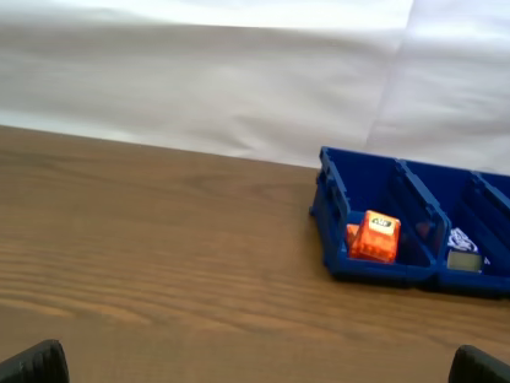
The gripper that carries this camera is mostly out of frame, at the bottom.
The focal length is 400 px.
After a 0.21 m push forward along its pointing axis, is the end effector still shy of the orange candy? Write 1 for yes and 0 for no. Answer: 1
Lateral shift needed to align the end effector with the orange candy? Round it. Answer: Maybe 0.11 m to the right.
